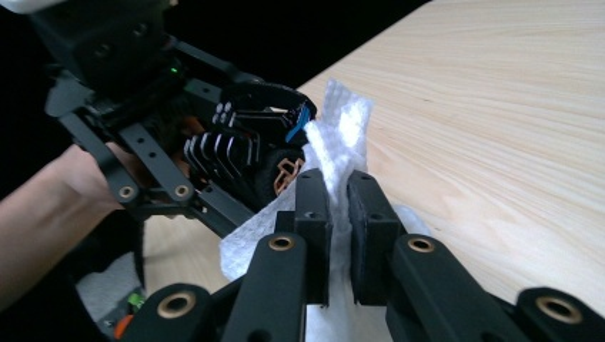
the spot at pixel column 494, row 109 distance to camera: 27.8 cm
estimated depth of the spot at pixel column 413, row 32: 47.8 cm
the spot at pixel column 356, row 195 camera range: 8.8 cm
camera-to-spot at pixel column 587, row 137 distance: 21.7 cm
